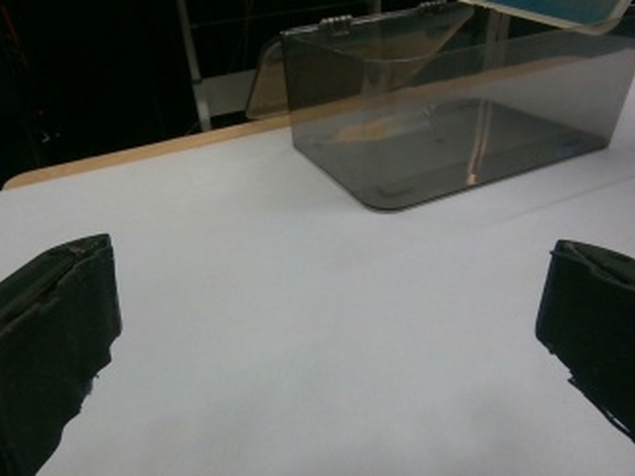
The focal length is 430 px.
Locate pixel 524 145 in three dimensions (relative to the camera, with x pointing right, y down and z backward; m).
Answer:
(0.147, -0.066, -0.316)

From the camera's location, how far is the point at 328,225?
0.288 m

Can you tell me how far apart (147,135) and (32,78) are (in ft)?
1.617

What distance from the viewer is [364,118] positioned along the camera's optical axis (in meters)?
0.268

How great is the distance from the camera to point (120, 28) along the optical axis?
4.654 feet

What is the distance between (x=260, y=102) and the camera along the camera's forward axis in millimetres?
474

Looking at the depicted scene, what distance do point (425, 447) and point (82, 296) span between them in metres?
0.136

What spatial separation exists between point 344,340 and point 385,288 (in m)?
0.043

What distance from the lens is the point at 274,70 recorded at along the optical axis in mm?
419

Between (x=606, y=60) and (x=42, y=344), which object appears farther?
(x=606, y=60)

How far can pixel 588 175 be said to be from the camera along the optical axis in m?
0.325

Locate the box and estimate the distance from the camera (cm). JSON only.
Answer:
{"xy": [463, 110], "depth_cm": 27.5}

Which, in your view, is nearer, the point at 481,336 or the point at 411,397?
the point at 411,397

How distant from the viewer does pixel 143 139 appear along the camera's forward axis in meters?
1.637

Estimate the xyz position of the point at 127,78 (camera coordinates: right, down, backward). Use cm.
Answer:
(-68.6, -57.8, -150.9)

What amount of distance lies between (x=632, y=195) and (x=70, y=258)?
0.338 m

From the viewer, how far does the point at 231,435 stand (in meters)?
0.166

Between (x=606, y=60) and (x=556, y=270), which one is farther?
(x=606, y=60)
